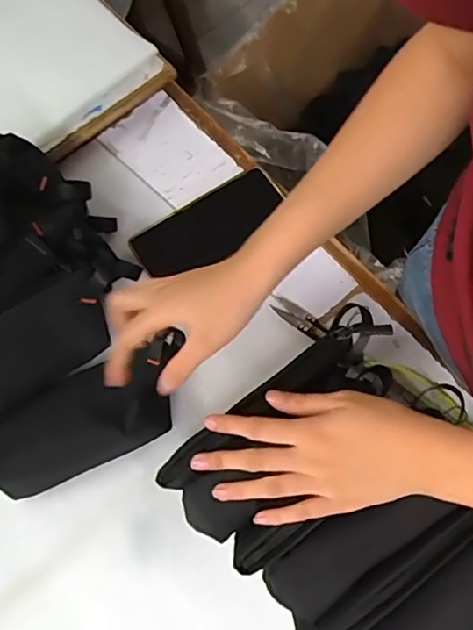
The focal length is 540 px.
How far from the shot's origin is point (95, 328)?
507mm

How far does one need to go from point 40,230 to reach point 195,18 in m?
1.48

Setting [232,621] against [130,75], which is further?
[130,75]

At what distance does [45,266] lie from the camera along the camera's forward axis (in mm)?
494

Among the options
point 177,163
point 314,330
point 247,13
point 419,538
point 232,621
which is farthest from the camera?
point 247,13

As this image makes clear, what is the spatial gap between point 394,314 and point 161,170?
301mm

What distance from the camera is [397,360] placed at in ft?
1.76

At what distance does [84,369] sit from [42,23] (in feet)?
1.31

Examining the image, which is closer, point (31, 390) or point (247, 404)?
point (247, 404)

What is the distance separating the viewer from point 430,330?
0.49 meters

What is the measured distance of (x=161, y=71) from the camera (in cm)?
59.8

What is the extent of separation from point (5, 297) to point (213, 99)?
513 mm

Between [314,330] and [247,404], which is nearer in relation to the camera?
[247,404]

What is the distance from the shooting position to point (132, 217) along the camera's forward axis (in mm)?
583

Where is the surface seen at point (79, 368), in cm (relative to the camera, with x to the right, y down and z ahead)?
(-15.0, 5.1, 52.7)

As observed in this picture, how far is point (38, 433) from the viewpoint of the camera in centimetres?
49.6

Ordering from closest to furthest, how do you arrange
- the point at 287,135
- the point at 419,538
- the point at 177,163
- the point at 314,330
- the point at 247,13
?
1. the point at 419,538
2. the point at 314,330
3. the point at 177,163
4. the point at 287,135
5. the point at 247,13

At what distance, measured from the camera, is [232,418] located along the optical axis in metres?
0.42

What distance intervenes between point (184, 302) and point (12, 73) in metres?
0.36

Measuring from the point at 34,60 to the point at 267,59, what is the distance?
1.491 feet

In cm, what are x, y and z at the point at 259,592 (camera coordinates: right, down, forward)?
(2.0, 23.9, 47.6)

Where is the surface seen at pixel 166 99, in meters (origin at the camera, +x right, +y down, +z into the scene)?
(-0.082, -0.255, 0.633)

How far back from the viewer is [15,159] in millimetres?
479
